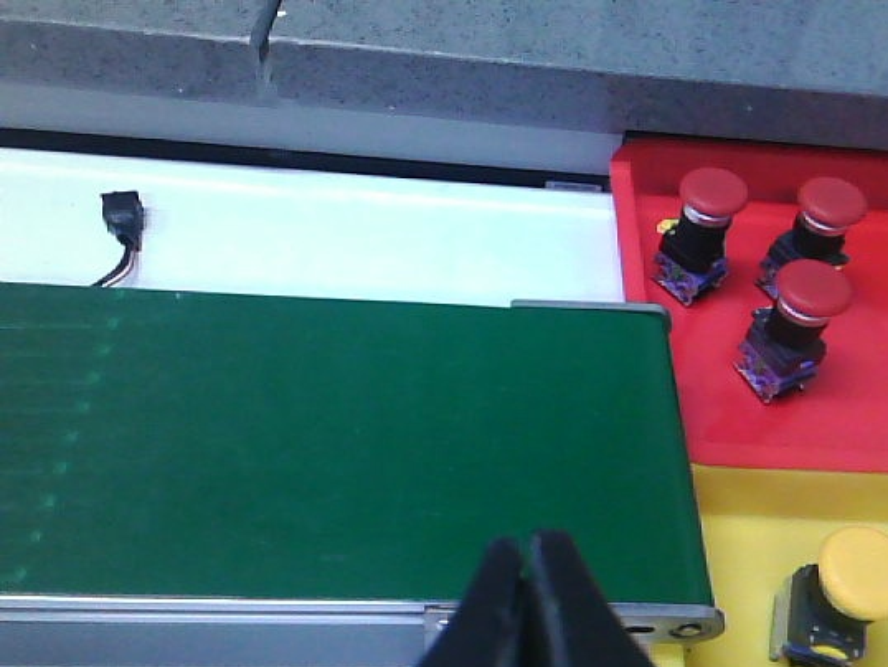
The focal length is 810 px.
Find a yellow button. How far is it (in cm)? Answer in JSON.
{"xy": [867, 573], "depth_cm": 31.0}
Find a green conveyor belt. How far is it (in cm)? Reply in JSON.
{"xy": [203, 444], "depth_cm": 33.1}
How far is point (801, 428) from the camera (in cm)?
44.3
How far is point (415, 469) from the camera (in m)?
0.333
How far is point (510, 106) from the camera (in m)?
0.497
